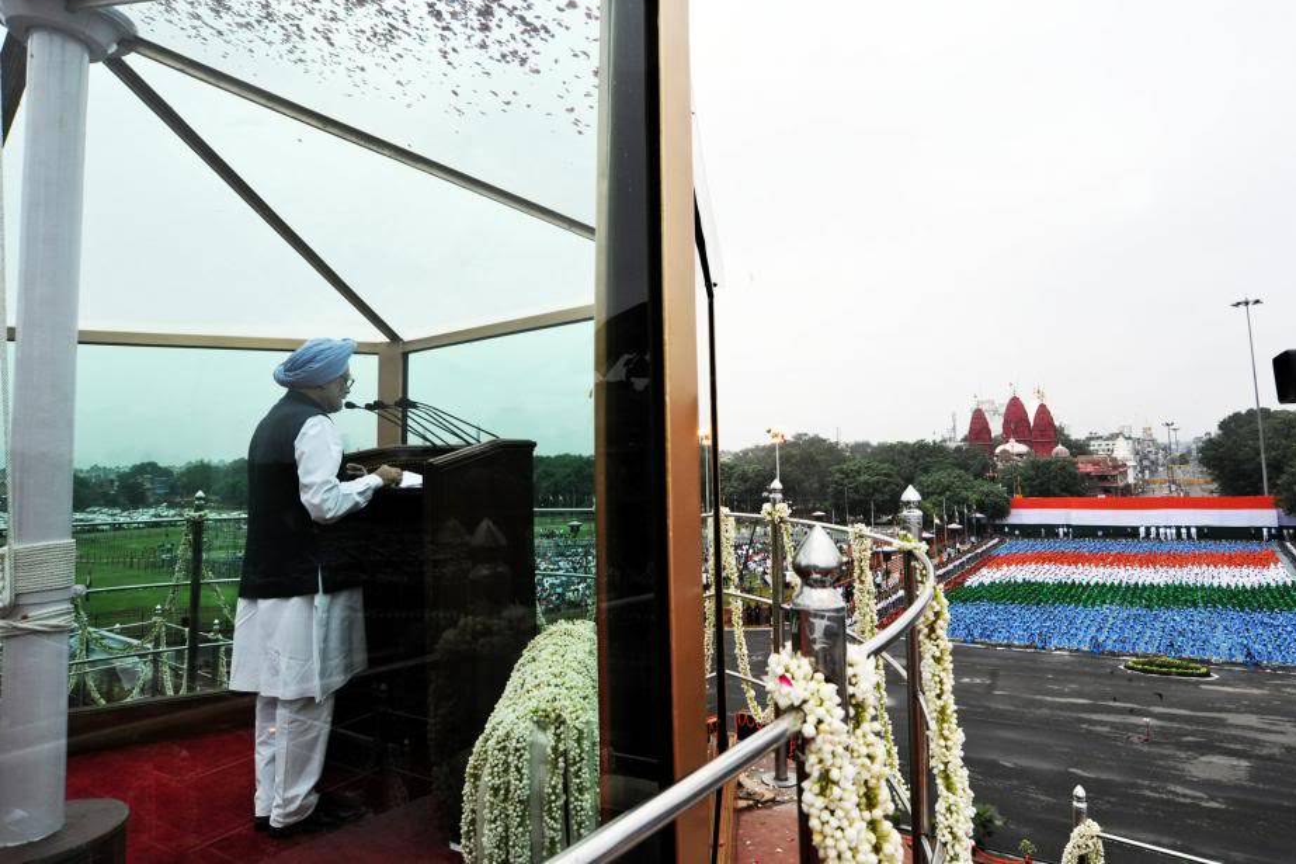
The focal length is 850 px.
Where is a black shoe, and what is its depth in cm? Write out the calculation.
Pixel: (323, 816)
Opposite edges: (271, 833), (361, 805)
Size in pixels = √((361 - 271)² + (833 - 805)²) = 94 px
Real size ≈ 33.2 cm
Distance = focal length × real size / size in pixels = 850 × 33.2 / 94 = 300.2 cm
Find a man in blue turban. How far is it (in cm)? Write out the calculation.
Pixel: (299, 587)
Opposite edges: (287, 833), (312, 342)
Size in pixels = √((312 - 287)² + (833 - 342)²) = 492 px
Real size ≈ 165.7 cm
Distance = focal length × real size / size in pixels = 850 × 165.7 / 492 = 286.3 cm
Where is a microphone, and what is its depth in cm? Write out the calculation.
Pixel: (445, 415)
Opposite edges: (400, 399), (497, 436)
Size in pixels = √((497 - 400)² + (436 - 399)²) = 104 px
Real size ≈ 36.8 cm
Distance = focal length × real size / size in pixels = 850 × 36.8 / 104 = 300.8 cm
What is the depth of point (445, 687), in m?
2.98
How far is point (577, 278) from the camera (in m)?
3.15
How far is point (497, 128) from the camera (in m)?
3.05
